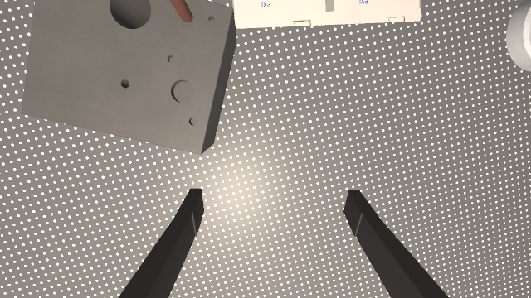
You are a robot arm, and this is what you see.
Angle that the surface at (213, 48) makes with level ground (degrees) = 0°
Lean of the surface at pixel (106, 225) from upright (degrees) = 90°
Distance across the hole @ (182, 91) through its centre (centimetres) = 2 centimeters
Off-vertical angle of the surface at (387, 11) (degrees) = 90°
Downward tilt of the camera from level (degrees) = 81°
